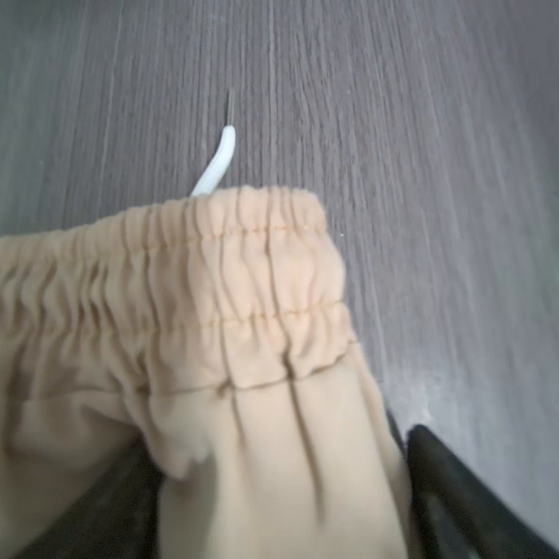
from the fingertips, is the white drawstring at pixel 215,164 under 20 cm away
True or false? True
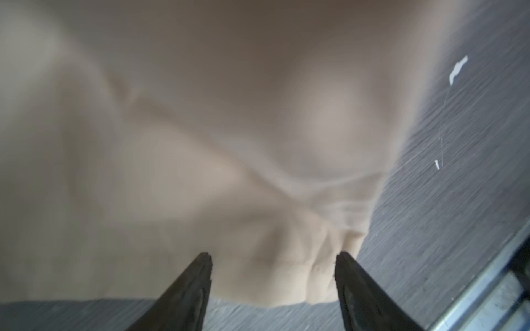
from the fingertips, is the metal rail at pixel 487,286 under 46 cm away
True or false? True
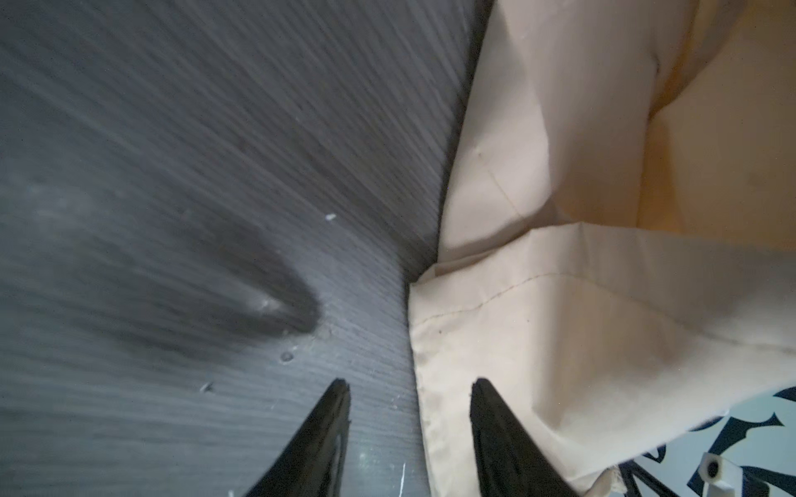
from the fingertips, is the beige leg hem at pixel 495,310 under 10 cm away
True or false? True
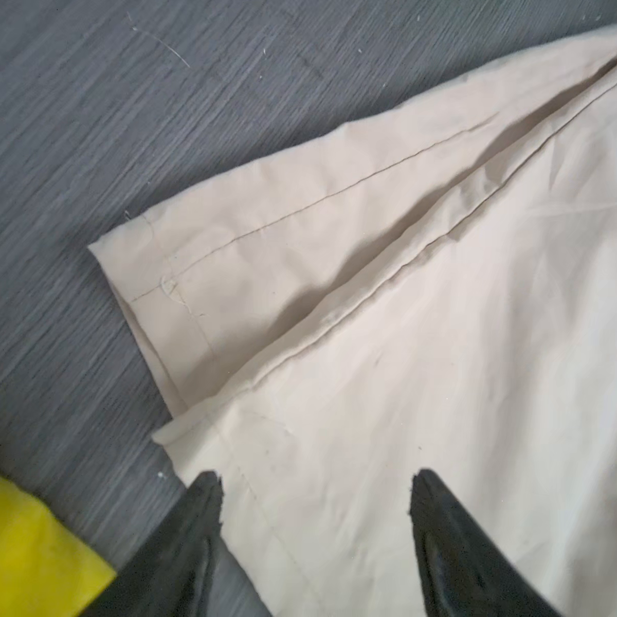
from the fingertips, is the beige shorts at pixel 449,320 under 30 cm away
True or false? True
